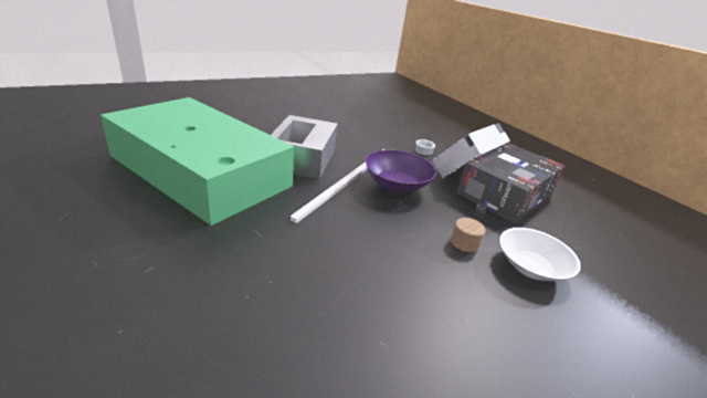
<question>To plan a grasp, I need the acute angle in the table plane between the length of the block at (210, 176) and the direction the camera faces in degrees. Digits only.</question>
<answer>58</answer>
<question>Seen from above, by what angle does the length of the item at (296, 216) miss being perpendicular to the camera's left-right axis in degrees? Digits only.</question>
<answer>25</answer>
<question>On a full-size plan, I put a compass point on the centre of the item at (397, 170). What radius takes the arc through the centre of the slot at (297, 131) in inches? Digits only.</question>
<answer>6.2</answer>
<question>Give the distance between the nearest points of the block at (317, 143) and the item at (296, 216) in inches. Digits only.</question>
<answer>1.1</answer>
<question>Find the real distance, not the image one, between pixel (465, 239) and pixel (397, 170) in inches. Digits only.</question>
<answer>6.9</answer>
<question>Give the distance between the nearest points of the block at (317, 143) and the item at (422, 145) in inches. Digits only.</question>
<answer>5.5</answer>
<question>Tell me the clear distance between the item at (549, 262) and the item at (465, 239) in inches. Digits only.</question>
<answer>0.7</answer>
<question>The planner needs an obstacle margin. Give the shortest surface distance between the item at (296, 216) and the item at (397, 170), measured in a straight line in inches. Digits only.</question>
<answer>0.7</answer>
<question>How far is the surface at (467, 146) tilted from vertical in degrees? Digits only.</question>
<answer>1</answer>
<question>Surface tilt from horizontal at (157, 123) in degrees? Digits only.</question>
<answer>0</answer>
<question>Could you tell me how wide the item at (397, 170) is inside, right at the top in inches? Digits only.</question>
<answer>3.8</answer>
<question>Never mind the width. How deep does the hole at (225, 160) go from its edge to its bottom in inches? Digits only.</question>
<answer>0.2</answer>
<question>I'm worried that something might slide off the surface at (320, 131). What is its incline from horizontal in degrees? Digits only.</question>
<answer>1</answer>
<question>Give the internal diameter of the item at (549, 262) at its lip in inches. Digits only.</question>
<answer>3.1</answer>
